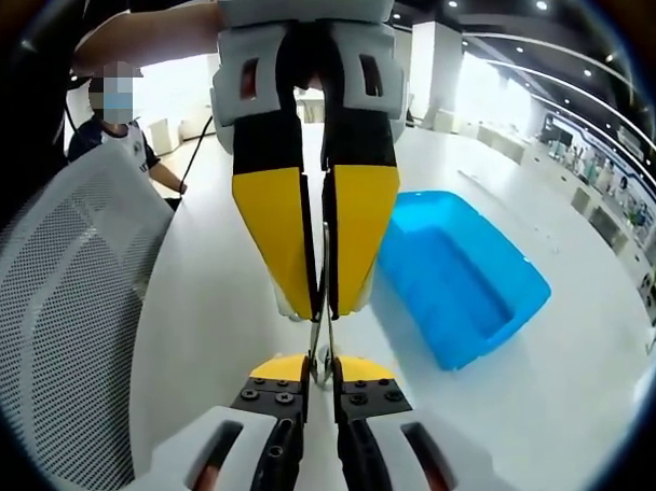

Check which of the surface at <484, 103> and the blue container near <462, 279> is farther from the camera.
surface at <484, 103>
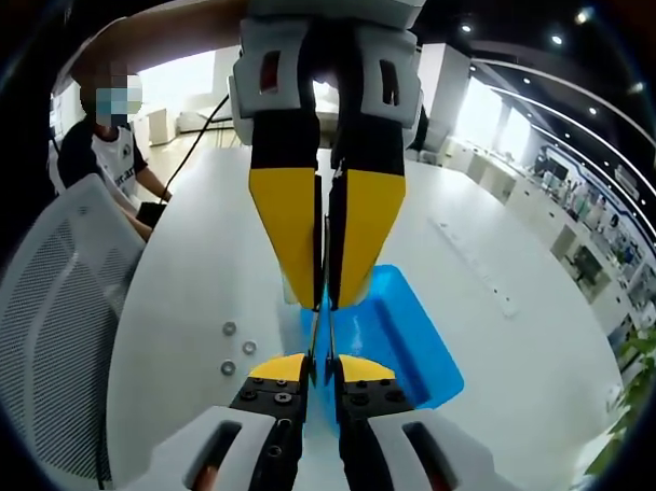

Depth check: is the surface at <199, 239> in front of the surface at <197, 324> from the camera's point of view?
No.
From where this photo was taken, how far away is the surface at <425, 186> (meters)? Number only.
0.665
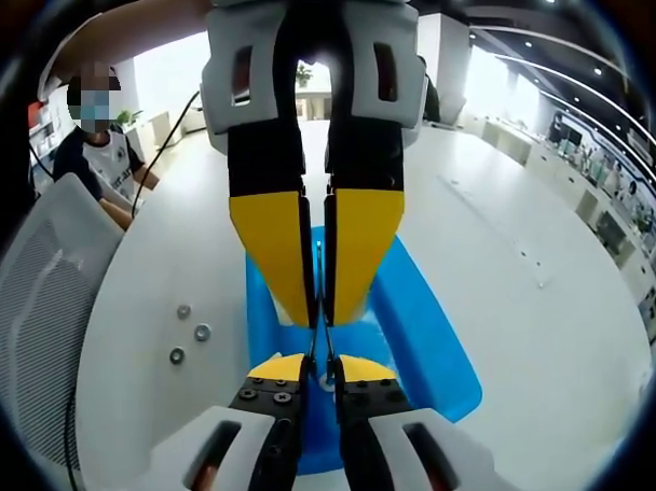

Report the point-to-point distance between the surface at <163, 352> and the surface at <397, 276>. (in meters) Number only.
0.213
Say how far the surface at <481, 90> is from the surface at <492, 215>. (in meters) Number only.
4.246
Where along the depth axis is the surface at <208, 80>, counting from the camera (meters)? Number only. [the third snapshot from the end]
2.885
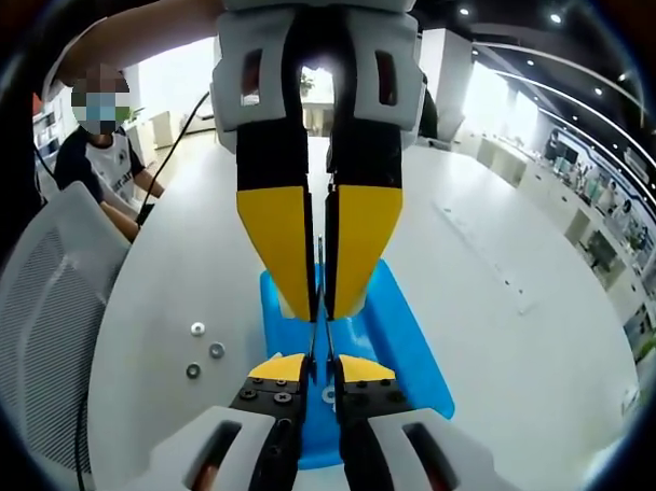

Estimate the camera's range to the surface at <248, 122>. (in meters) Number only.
0.062
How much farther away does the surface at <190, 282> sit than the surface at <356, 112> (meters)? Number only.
0.175
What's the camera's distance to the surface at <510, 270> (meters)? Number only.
0.309
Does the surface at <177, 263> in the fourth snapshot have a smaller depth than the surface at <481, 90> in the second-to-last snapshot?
Yes.
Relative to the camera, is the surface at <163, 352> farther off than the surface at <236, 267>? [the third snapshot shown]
No.
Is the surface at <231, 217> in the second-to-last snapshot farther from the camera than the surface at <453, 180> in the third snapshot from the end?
No.
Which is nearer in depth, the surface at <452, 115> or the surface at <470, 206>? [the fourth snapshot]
surface at <470, 206>
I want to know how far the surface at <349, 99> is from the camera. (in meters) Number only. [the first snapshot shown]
0.068
